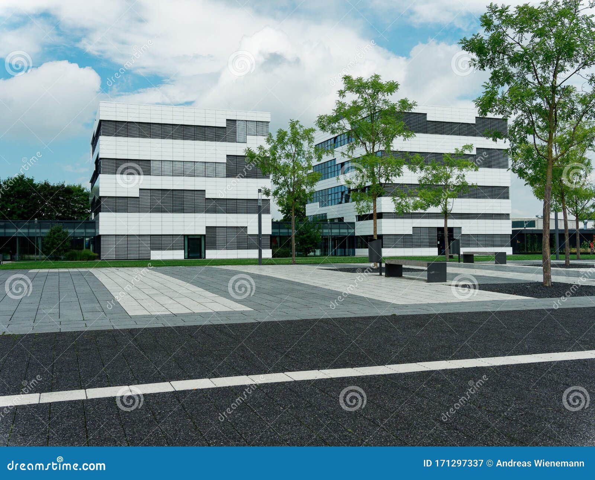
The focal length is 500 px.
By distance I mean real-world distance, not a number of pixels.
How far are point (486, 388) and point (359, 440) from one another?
6.33 feet

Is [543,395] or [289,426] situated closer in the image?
[289,426]

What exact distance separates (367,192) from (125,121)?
3139cm

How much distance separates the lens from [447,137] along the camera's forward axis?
55.8 m

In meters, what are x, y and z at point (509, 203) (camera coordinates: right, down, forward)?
(24.56, -4.20, 58.22)

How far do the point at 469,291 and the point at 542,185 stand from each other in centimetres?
1173

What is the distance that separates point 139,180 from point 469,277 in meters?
37.3

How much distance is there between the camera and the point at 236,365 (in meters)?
5.79

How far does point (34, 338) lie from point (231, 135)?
46067mm

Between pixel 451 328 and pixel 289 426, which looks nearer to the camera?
pixel 289 426

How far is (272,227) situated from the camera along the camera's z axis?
56875 mm

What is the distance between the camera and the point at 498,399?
4.51 m

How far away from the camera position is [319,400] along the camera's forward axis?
4.44m

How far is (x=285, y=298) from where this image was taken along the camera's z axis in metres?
12.7

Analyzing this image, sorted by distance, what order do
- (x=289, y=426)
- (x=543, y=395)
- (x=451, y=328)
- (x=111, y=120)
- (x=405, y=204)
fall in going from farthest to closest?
(x=111, y=120)
(x=405, y=204)
(x=451, y=328)
(x=543, y=395)
(x=289, y=426)

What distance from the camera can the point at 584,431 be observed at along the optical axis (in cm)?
373

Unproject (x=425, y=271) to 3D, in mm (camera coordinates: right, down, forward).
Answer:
(5824, 1416, 22891)

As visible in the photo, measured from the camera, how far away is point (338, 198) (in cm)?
6216

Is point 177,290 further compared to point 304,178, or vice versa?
point 304,178

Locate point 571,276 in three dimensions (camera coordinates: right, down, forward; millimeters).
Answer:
(10581, 1403, 19422)

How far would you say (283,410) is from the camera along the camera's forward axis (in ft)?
13.6

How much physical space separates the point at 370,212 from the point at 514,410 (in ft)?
169

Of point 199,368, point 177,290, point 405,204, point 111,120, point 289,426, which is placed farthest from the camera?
point 111,120
